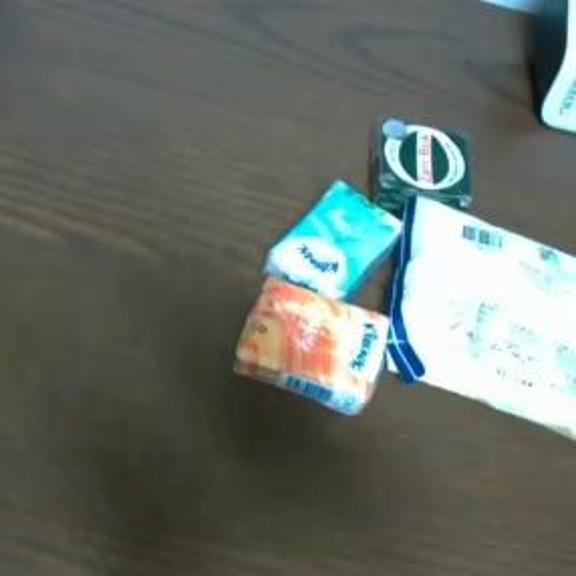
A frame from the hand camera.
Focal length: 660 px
Query: The teal packet width? No need to be exact.
Result: 5cm
Query: Can you estimate how wide the orange box actually is? No need to be exact.
Result: 7cm
Query: Can you tell how far the teal packet is from the camera? No need to be exact.
Result: Roughly 37cm.
